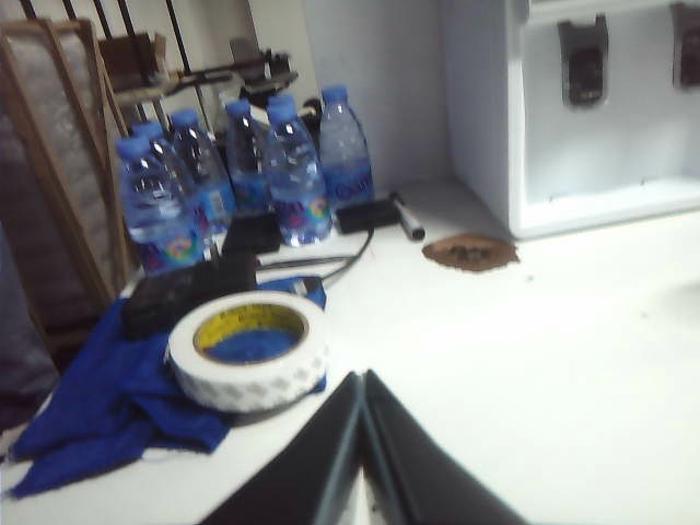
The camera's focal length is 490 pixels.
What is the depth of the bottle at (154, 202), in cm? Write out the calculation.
Physical size ≈ 6.2 cm
Edge pixels: (124, 215), (178, 192)
Apparent size = √((178 - 124)² + (215 - 192)²) = 59 px
Distance = focal length · physical size / apparent size = 490 · 6.2 / 59 = 51.5 cm
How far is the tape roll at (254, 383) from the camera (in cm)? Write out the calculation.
Physical size ≈ 11.1 cm
Edge pixels: (172, 365), (326, 339)
Apparent size = √((326 - 172)² + (365 - 339)²) = 156 px
Distance = focal length · physical size / apparent size = 490 · 11.1 / 156 = 34.9 cm
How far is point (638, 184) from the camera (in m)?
0.554
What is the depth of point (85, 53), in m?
2.310
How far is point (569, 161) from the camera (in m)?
0.535
